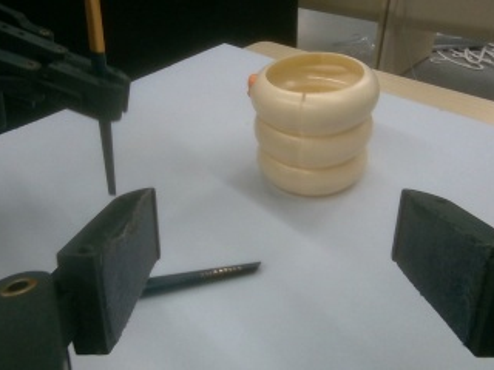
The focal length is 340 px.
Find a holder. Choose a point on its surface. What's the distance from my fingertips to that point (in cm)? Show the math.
Where the fingertips would meet: at (271, 204), depth ≈ 11.2 cm
Holder: at (314, 122), depth ≈ 24.5 cm
Ahead = object depth − fingertip depth = 24.5 − 11.2 = 13.3 cm
Right of the fingertips ≈ 4.2 cm
Down from the fingertips ≈ -5.2 cm
Distance = √(ahead² + right² + down²) = √(13.3² + 4.2² + (-5.2)²) = 14.9 cm
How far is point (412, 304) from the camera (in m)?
0.221
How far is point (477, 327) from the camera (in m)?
0.068
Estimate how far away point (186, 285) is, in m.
0.248
